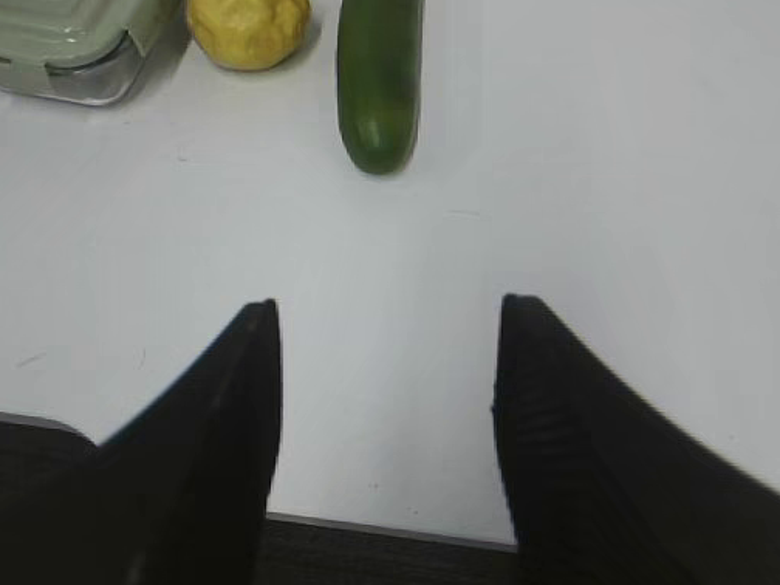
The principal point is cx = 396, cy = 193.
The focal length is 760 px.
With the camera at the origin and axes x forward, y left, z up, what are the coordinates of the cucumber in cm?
(39.5, 1.0, 6.8)
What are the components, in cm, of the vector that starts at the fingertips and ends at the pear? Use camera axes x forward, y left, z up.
(27.7, 7.7, 12.5)
